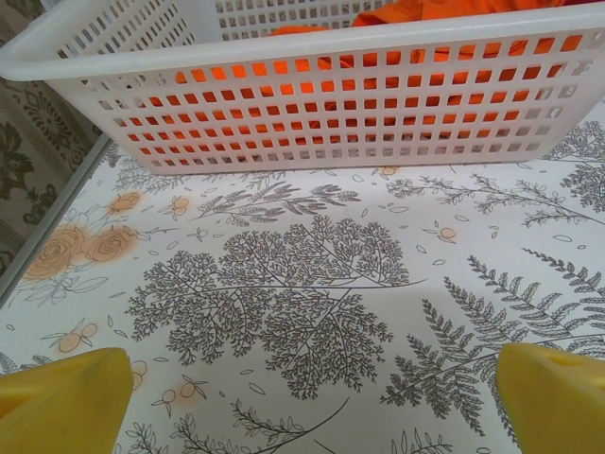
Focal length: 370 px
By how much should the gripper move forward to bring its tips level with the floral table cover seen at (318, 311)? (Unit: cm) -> 8.1 cm.
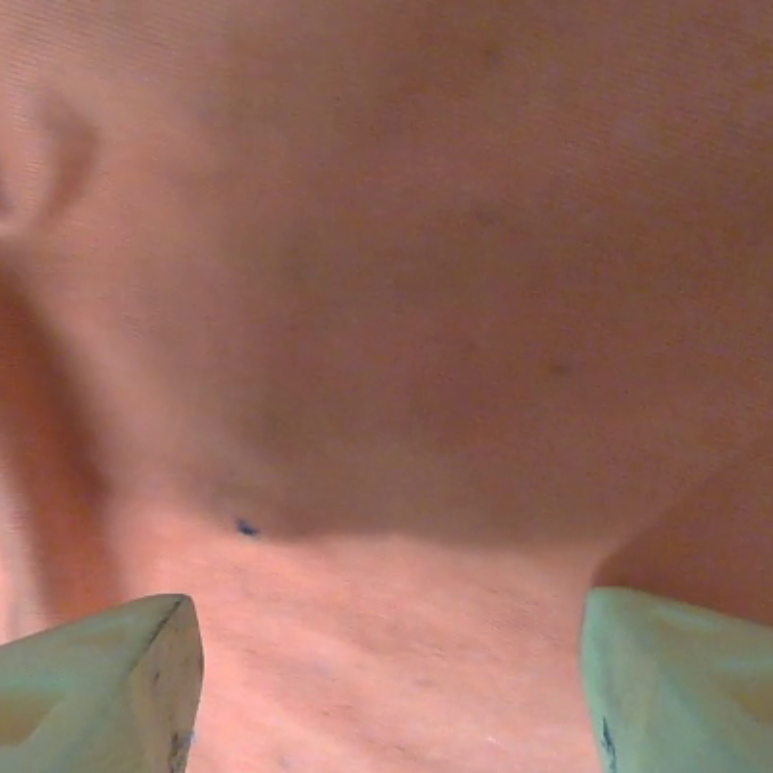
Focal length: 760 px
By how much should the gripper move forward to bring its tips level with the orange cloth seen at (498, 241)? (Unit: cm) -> 1.1 cm.
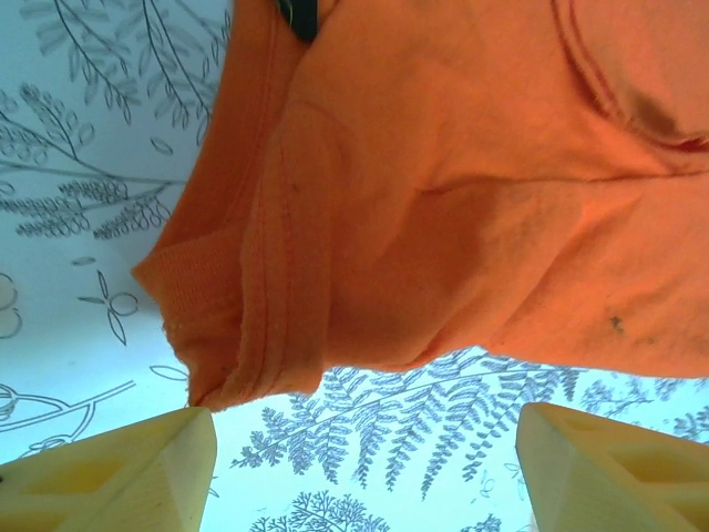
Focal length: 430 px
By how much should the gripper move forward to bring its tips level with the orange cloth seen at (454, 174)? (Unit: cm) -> 7.3 cm.
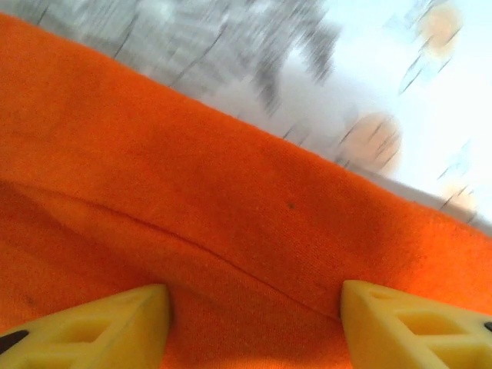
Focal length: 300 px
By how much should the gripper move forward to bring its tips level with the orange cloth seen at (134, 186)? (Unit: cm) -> 0.9 cm.
